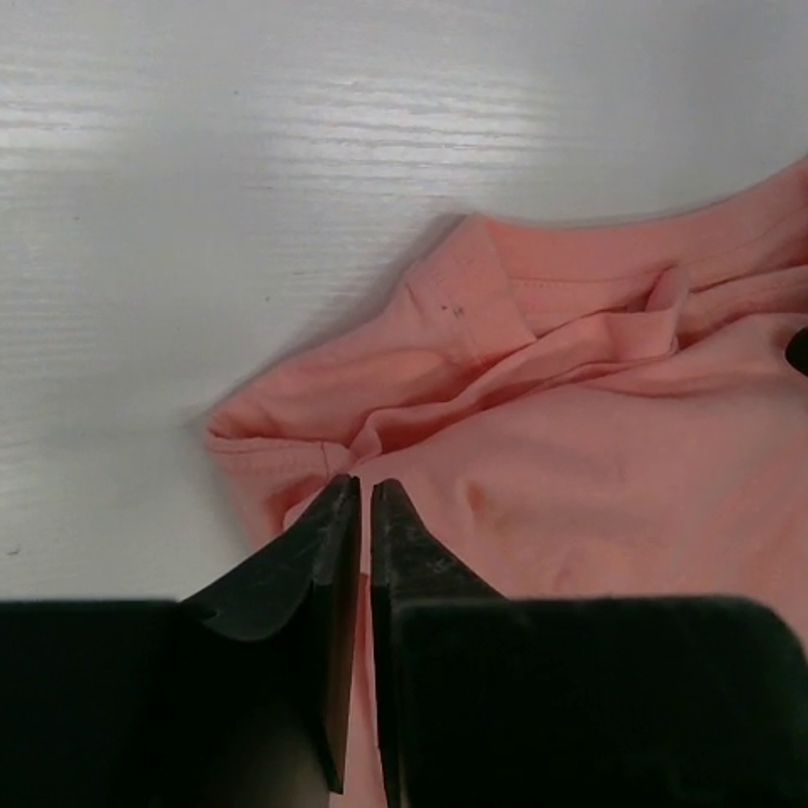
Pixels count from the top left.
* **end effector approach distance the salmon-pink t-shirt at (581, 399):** 2.0 in
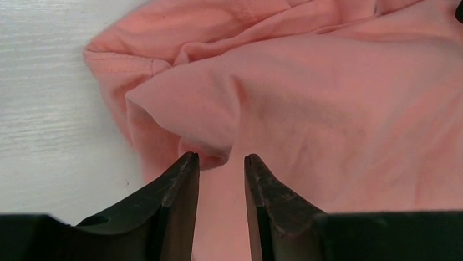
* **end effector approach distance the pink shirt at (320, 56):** 1.9 in
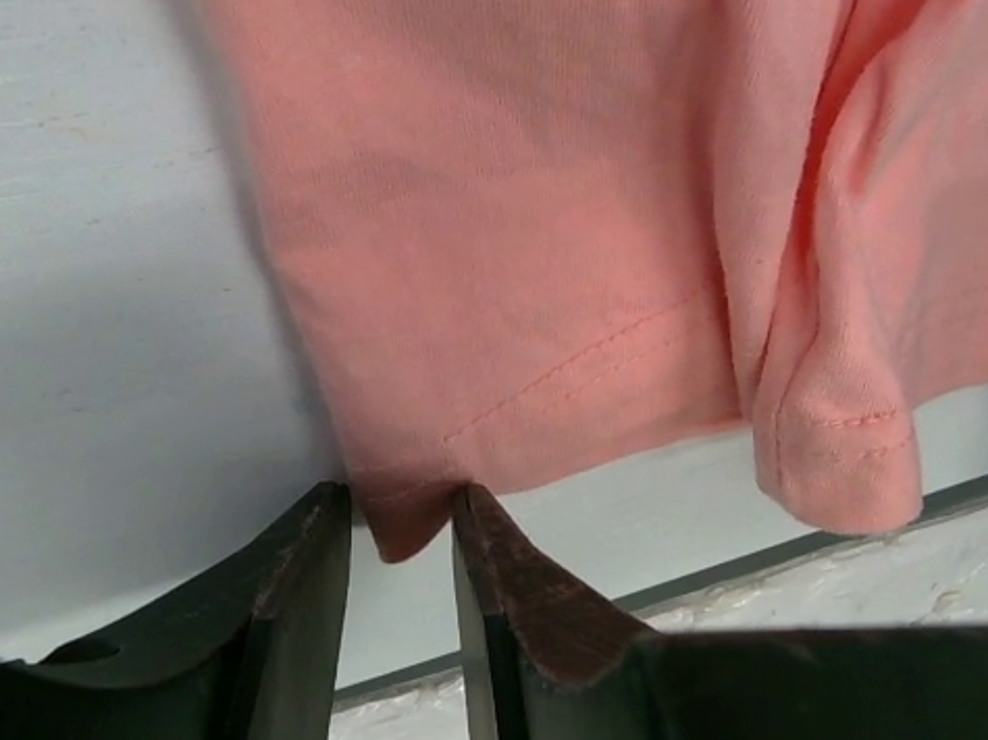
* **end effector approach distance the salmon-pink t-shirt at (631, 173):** 1.0 in
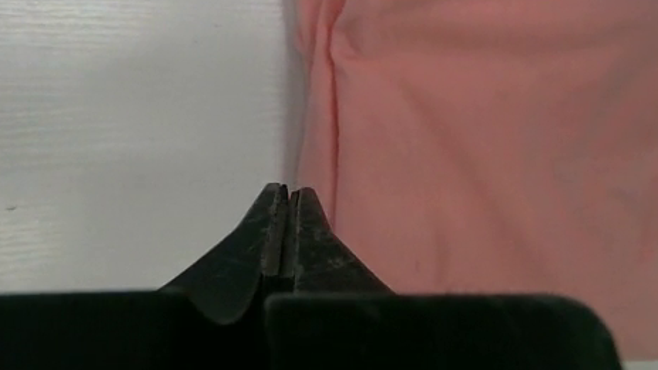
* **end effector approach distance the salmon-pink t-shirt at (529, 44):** 4.0 in
